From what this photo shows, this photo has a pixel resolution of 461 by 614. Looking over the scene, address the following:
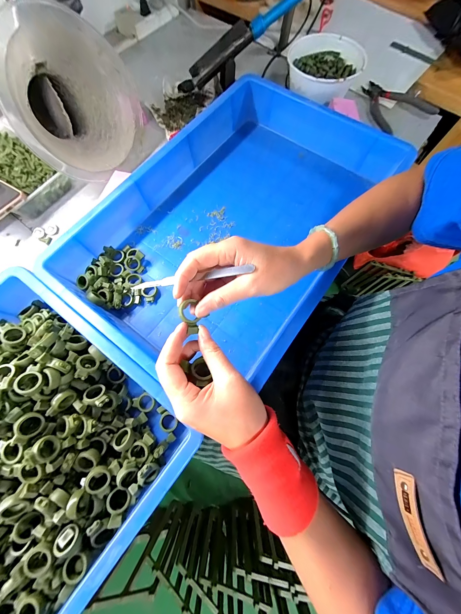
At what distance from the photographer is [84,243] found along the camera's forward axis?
36.7cm

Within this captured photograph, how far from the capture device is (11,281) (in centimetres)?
33.0

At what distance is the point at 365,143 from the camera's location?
0.418 metres

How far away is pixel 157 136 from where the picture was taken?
20.35 inches

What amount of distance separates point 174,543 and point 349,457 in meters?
0.771

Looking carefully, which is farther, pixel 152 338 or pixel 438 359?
pixel 152 338

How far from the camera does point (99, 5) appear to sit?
700 millimetres

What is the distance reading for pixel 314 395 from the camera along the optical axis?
1.031 feet

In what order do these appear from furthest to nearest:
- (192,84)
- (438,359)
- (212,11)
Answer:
(212,11)
(192,84)
(438,359)

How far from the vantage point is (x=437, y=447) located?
163 mm

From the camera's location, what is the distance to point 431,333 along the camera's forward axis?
18.9 centimetres

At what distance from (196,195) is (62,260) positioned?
276mm

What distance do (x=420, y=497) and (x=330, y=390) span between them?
14.8cm

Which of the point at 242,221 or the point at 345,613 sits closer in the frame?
the point at 345,613

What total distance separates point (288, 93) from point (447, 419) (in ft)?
1.916

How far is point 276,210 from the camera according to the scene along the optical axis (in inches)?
17.54

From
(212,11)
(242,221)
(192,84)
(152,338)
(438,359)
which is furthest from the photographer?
(212,11)

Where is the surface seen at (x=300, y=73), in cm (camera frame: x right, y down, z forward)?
(15.1, -50.3, 47.5)

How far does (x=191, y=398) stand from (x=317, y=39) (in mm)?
799

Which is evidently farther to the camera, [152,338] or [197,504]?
[197,504]

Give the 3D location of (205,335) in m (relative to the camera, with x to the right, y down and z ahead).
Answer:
(-0.027, 0.030, 0.230)

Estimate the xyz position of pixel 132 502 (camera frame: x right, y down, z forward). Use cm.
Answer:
(-12.1, 24.1, 27.1)

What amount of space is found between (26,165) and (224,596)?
45.61 inches
